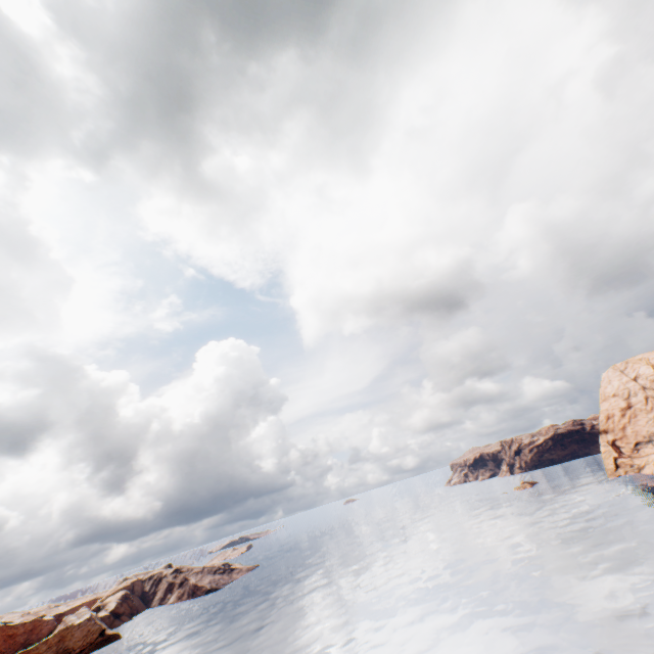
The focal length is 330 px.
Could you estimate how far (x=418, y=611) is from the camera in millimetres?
46625

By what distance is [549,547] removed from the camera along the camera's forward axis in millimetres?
54625

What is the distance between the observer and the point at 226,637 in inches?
2405

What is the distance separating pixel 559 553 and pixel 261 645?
49.4 m

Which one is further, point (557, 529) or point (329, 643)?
point (557, 529)

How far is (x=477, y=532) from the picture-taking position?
76625 mm

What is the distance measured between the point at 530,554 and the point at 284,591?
57.6 meters

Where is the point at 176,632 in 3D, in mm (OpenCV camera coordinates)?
(-34397, 69611, 74625)

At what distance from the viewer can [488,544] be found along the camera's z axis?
217 feet

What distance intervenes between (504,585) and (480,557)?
15.4 m

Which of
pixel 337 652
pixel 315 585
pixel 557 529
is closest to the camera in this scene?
pixel 337 652

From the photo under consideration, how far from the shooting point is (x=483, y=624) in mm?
38062

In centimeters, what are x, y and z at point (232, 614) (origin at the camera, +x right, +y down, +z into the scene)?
(-2143, 6521, 7412)

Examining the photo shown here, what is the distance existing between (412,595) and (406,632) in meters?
12.2

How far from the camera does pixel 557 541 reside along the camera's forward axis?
5619 centimetres

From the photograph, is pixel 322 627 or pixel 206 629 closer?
pixel 322 627

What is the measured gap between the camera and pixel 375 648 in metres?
40.5

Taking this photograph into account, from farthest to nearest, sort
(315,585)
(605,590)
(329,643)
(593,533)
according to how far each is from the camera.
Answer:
(315,585) > (593,533) > (329,643) > (605,590)

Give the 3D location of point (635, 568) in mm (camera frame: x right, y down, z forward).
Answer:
(37364, 29308, 39656)

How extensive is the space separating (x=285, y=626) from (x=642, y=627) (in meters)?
51.3

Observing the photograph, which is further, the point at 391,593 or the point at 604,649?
the point at 391,593

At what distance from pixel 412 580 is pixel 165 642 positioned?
5533cm

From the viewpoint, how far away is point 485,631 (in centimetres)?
3672
